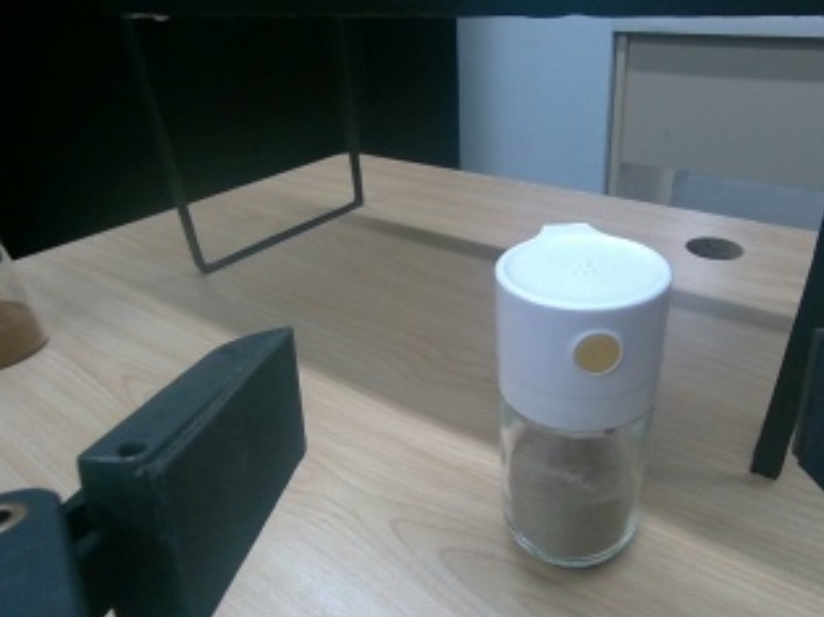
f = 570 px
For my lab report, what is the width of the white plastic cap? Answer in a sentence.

Width-wise, the white plastic cap comes in at 6.6 cm.

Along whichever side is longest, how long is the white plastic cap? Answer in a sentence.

The real-world length of the white plastic cap comes to approximately 9.6 cm.

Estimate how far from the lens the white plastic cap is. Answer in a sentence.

The white plastic cap sits 23.5 cm from the camera.

